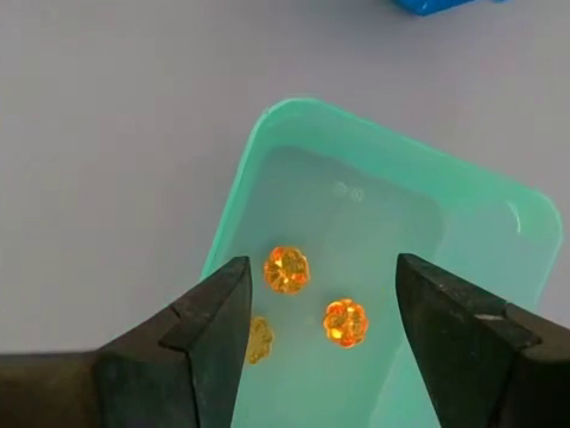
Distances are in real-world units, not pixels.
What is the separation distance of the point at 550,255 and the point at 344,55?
0.428 ft

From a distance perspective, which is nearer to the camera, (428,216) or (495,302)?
(495,302)

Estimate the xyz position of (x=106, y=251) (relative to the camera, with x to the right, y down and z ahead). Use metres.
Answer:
(-0.087, 0.018, 0.188)

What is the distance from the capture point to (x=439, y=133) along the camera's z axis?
206mm

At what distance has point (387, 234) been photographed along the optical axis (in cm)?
20.6

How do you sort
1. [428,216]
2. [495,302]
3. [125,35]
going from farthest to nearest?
[428,216] > [125,35] > [495,302]

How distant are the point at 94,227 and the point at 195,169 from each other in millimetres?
56

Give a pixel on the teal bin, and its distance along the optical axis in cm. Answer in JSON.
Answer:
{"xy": [477, 251], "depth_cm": 18.8}

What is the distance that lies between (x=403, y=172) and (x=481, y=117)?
0.06m

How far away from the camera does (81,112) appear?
18.3 cm

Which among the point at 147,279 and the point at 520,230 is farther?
the point at 147,279

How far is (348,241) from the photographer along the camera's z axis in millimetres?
203

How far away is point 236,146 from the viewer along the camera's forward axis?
0.19 m

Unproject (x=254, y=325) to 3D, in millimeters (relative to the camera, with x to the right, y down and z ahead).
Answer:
(-15, 56, 194)

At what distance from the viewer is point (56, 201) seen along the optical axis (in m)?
0.18

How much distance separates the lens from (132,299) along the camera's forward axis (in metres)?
0.19

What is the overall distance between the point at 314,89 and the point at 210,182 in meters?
0.07

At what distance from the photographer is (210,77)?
190 mm
